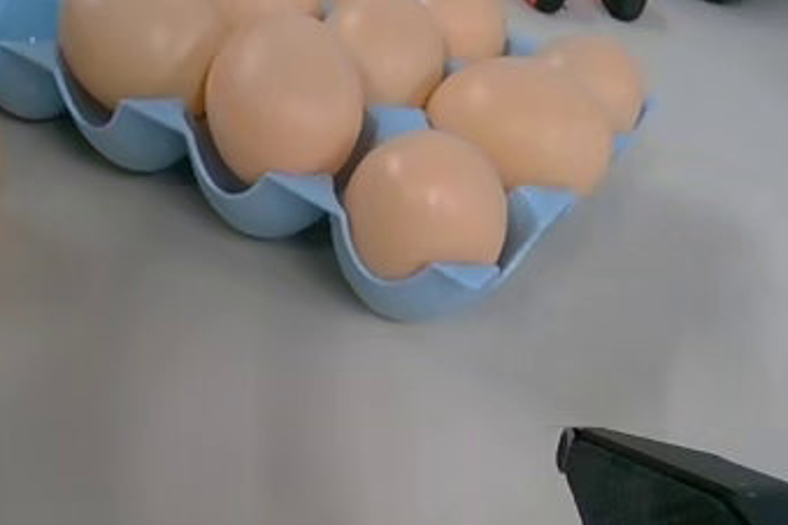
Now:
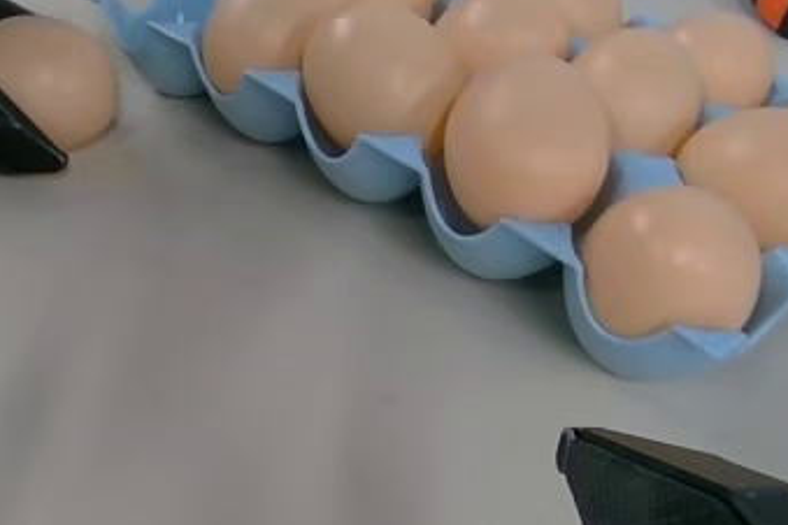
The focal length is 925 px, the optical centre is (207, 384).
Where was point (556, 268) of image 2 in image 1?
[324, 220]
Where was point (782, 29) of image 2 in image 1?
[538, 3]
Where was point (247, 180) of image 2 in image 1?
[17, 156]
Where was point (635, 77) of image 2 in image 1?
[385, 34]
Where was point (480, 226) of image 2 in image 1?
[247, 183]
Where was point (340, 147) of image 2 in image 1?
[106, 114]
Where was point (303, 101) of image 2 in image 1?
[62, 68]
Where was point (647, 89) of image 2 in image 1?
[397, 44]
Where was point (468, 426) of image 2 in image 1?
[246, 380]
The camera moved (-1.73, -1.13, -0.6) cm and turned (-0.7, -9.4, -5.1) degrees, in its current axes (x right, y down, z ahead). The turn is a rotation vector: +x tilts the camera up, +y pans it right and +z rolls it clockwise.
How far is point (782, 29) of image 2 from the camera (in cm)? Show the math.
Same point in image 1: (538, 3)
Lens distortion: too large to triangulate
Estimated depth ~ 39.2 cm
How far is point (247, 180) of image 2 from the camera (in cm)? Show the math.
Same point in image 1: (17, 156)
Lens distortion: small
Corrected for the turn = (17, 156) rotated by (0.7, 9.4, 5.1) degrees = (192, 139)
Shift in x = 192 - 247 = -55 px
Pixels from centre = 192 - 207 = -15 px
Depth = (focal length * move right - pixels from centre * move ahead) / shift = (925 * (-1.73) - (-15) * (-0.6)) / (-55) = (-1600.25 - 9) / (-55) = -1609.25 / (-55) = 29.3 cm
